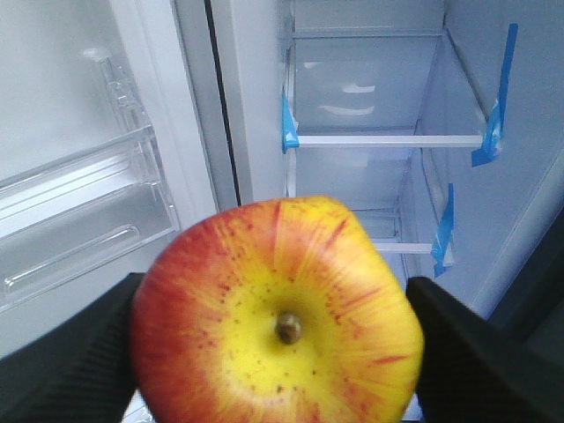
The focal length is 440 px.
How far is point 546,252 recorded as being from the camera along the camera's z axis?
528mm

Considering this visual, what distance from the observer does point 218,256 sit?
0.309ft

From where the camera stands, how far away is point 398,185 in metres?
1.112

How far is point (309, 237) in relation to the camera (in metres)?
0.096

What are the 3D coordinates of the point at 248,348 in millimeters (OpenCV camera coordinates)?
(-7, 32, 91)

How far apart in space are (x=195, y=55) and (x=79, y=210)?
0.452 feet

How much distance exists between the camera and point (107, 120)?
295mm

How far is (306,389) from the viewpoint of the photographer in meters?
0.089

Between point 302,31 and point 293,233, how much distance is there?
0.820 metres

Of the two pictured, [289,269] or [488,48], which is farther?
[488,48]

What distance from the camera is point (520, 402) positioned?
0.067 meters

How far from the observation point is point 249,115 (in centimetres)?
38.7

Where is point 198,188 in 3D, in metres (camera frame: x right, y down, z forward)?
(-0.072, -0.008, 0.373)

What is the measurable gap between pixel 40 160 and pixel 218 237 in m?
0.244

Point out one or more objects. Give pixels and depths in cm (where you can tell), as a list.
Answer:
- fridge [379,138]
- red apple [263,300]: 9.4 cm

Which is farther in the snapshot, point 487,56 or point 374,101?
point 374,101

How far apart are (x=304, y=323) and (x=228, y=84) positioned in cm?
30.2

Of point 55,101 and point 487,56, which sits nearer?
point 55,101
